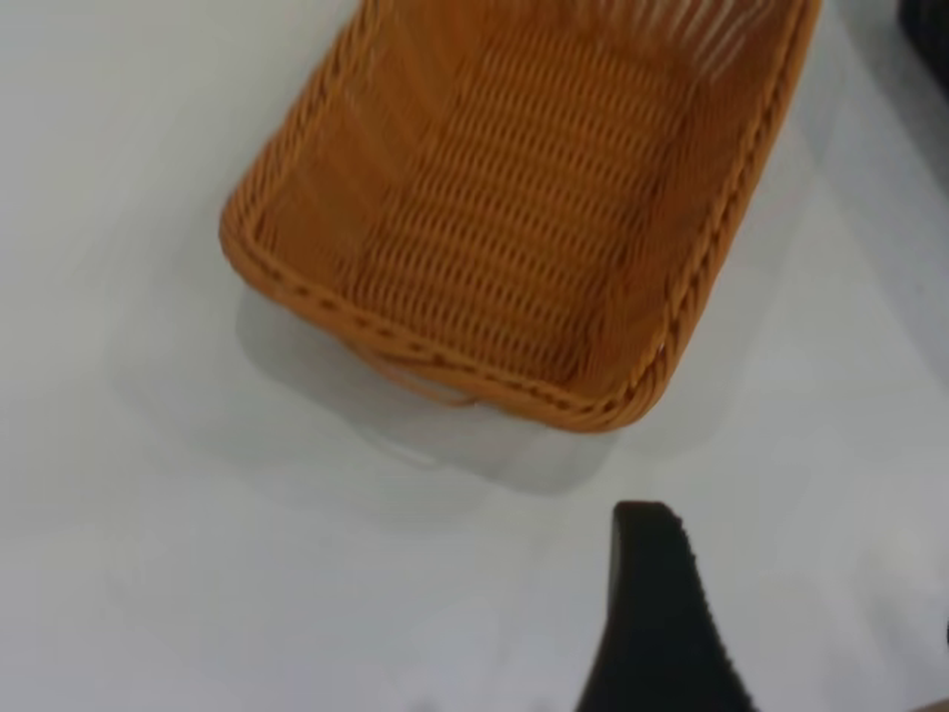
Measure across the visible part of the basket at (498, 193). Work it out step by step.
Actual size: about 20.1 cm
Opposite edges: (317, 70), (730, 242)
Size in the image = sqrt((730 - 317)^2 + (242 - 70)^2) = 447 px
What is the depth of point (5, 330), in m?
0.456
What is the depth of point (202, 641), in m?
0.404
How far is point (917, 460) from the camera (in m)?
0.460
